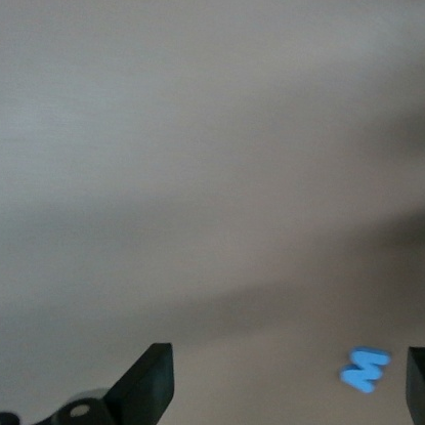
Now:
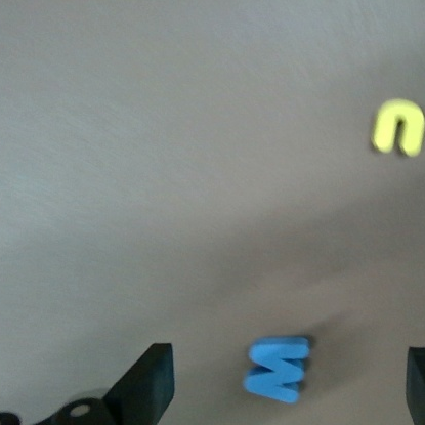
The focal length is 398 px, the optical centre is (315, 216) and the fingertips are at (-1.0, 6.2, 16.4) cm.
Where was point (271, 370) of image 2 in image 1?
[361, 369]
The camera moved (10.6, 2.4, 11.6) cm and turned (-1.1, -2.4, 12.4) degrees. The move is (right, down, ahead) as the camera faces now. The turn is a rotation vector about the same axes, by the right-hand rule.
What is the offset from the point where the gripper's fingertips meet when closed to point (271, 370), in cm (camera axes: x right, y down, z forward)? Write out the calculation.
In image 1: (361, 369)
Lens distortion: small
Corrected for the turn = (361, 369) rotated by (1.1, 2.4, -12.4) degrees = (409, 346)
Disparity in x = 409 - 271 = 138 px
Pixels from centre = 409 - 315 = 94 px
Depth = (focal length * move right - pixels from centre * move ahead) / disparity = (398 * 10.6 - 94 * 11.6) / 138 = (4218.8 - 1090.4) / 138 = 3128.4 / 138 = 22.7 cm
Right of the camera = (x - centre x) * depth / focal length = (271 - 315) * 22.7 / 398 = -2.5 cm
Down from the camera = (y - centre y) * depth / focal length = (370 - 216) * 22.7 / 398 = 8.8 cm
Offset = (right, down, depth) - fingertips = (-2.5, 8.8, 22.7) - (-1.0, 6.2, 16.4) = (-1.5, 2.6, 6.3) cm
Would closing now pinch that exact spot? no
